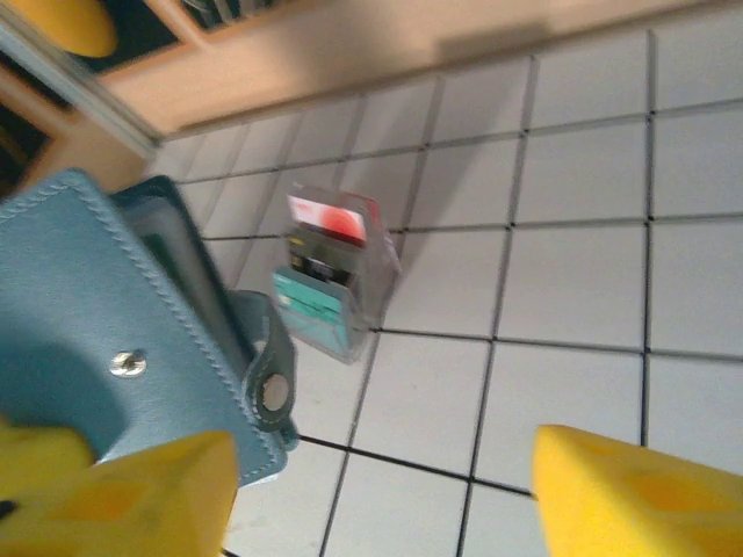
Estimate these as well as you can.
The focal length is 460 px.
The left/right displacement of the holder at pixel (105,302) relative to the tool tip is 2.9 inches to the left.
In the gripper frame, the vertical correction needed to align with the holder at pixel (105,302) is 0.6 inches up.
